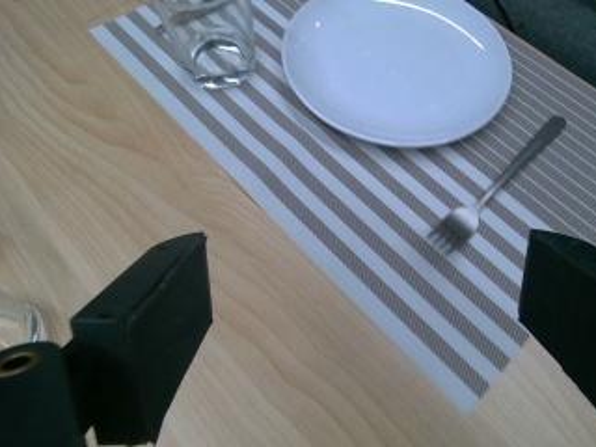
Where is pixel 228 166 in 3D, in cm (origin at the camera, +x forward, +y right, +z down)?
(32.3, -5.4, -4.5)

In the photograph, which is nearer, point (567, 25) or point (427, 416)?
point (427, 416)

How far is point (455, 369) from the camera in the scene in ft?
0.82

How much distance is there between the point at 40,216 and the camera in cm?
30.9

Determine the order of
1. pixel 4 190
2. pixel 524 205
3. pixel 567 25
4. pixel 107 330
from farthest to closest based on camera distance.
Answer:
1. pixel 567 25
2. pixel 4 190
3. pixel 524 205
4. pixel 107 330

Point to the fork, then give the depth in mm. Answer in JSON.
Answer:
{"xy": [498, 183], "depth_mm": 306}

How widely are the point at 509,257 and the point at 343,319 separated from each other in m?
0.13

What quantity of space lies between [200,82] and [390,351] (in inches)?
10.72

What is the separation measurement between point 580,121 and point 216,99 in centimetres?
31.8

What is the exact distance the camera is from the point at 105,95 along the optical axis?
35.8 centimetres

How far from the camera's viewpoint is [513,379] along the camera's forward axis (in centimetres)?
24.7

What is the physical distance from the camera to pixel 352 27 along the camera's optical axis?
381 millimetres

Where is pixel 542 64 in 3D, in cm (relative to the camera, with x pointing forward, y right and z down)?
(36.4, 23.3, -15.2)

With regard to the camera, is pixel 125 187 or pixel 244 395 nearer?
pixel 244 395

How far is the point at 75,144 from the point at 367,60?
0.26 m

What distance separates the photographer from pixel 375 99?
34.4 centimetres

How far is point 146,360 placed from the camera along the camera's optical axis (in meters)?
0.07

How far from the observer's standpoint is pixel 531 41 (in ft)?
4.18
